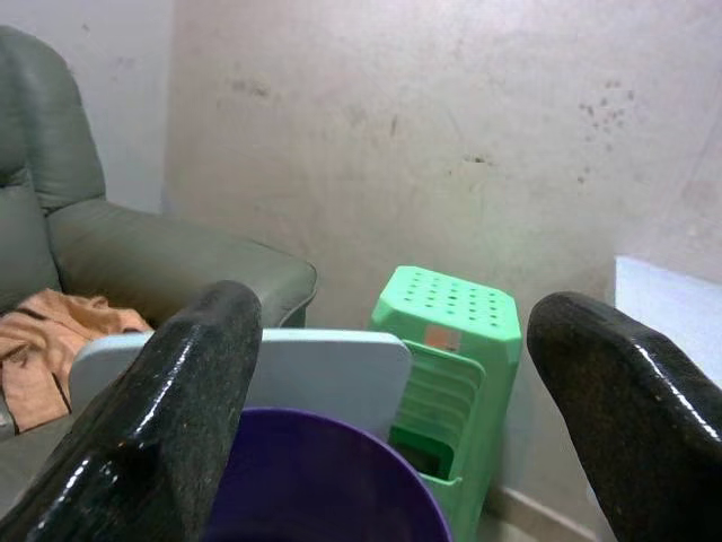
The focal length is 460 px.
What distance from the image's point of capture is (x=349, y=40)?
1.096m

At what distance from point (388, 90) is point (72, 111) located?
70.1 centimetres

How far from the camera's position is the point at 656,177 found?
889 millimetres

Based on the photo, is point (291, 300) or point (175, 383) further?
point (291, 300)

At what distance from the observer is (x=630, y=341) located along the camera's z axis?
73 millimetres

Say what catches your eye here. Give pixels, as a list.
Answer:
- grey-blue board [283,366]

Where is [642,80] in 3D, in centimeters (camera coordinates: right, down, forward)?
(52.5, -36.2, 87.4)

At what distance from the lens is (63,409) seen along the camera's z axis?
25.41 inches

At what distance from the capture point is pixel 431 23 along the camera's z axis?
3.302ft

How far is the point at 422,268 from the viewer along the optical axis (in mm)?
1115

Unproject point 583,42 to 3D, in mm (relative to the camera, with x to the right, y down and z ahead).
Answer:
(425, -447, 898)

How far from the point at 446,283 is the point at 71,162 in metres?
0.832

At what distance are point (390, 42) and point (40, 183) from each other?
2.631 ft

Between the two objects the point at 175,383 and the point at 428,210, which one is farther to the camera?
the point at 428,210

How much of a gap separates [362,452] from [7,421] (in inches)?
19.63

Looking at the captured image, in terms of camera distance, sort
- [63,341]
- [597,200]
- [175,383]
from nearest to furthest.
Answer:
[175,383]
[63,341]
[597,200]

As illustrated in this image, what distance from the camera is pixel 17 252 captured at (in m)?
0.843

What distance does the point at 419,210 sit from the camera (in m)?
1.091
